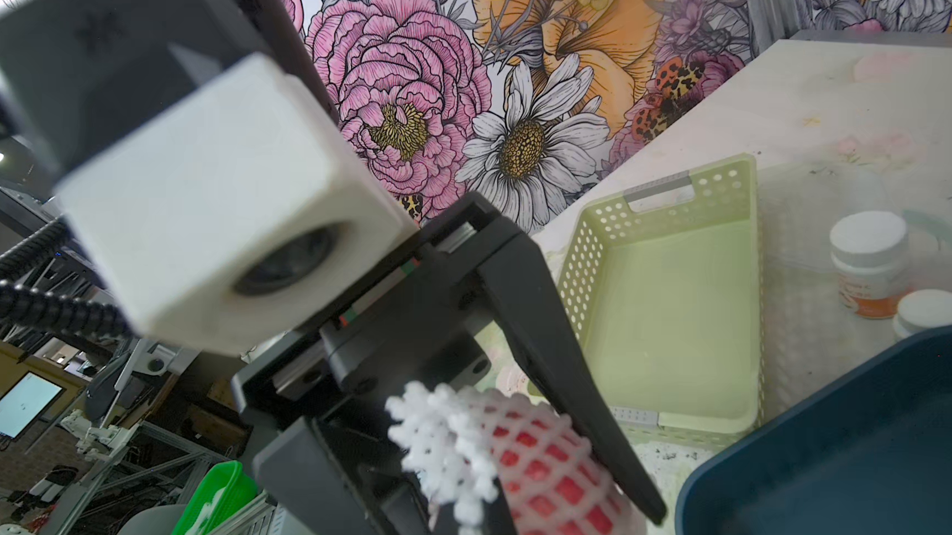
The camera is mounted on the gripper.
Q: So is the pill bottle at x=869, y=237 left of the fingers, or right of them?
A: right
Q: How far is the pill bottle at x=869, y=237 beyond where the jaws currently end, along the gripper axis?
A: about 20.4 cm
